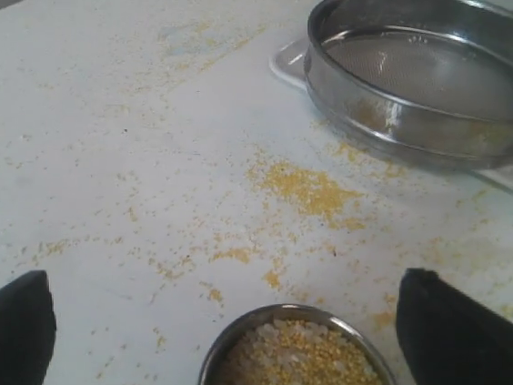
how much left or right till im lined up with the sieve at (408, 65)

0.167 meters right.

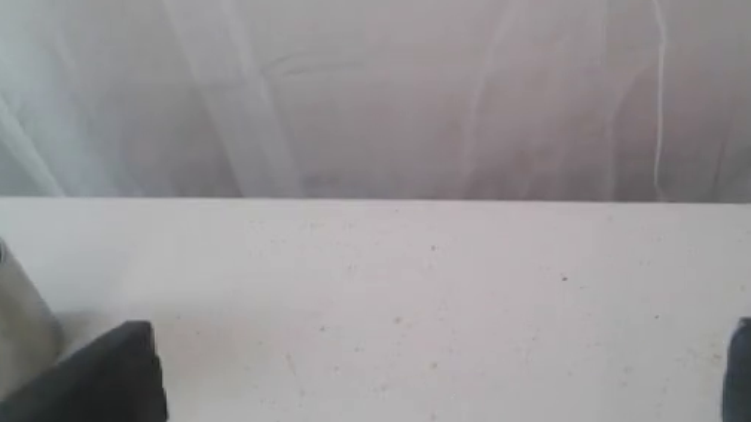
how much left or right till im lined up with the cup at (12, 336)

0.250 meters left.

